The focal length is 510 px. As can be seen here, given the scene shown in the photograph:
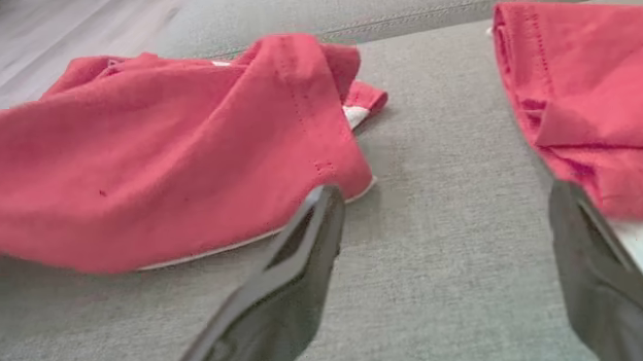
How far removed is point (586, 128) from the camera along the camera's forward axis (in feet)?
0.551

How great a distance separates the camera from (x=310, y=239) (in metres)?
0.095

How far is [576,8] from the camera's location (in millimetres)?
221

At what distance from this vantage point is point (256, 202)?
0.681 ft

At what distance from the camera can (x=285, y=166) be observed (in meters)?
0.208

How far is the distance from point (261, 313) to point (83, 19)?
2.461 meters

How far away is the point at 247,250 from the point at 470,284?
0.091 m

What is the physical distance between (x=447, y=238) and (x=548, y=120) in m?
0.058

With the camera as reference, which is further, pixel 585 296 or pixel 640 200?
pixel 640 200

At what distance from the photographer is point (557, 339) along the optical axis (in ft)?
0.480

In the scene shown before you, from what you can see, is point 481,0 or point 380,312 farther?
point 481,0

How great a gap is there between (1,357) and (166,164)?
0.090m

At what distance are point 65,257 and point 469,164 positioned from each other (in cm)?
16.0

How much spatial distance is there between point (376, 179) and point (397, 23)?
34.1 centimetres

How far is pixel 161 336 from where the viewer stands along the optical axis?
0.195 m

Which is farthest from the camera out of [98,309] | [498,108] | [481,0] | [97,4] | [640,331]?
[97,4]

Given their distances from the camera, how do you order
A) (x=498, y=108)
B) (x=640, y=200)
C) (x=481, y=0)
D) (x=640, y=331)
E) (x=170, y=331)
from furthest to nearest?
(x=481, y=0) → (x=498, y=108) → (x=170, y=331) → (x=640, y=200) → (x=640, y=331)

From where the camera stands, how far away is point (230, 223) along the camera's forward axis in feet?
0.684

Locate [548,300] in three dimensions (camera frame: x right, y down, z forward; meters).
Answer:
(0.073, 0.040, 0.156)

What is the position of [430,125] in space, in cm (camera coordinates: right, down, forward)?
(5.4, -2.8, 25.1)

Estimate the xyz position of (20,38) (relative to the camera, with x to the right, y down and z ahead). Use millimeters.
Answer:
(-1159, -562, 2247)

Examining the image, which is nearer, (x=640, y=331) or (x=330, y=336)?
(x=640, y=331)

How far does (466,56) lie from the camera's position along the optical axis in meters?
0.312
